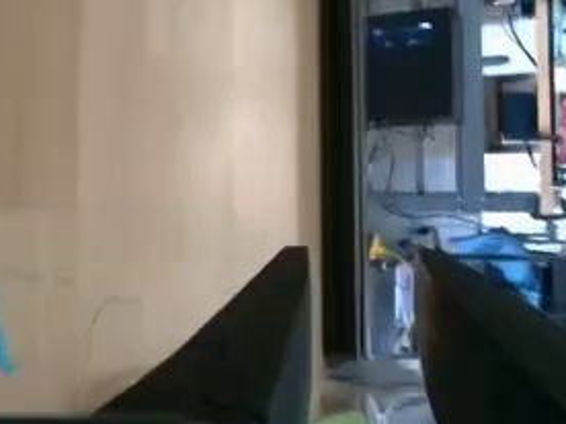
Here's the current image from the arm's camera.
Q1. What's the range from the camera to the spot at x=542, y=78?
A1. roughly 108.3 inches

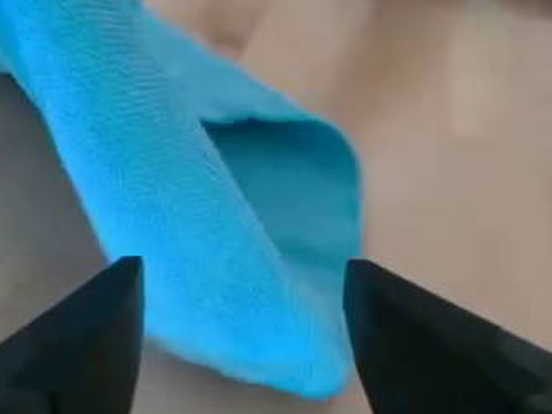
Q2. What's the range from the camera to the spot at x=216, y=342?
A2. roughly 7.0 inches

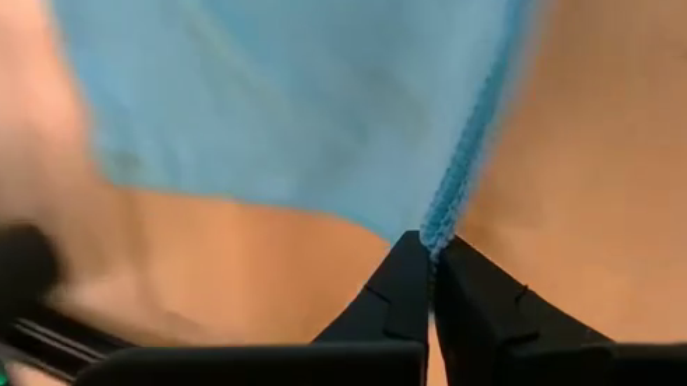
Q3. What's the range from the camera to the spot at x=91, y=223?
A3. roughly 15.4 inches

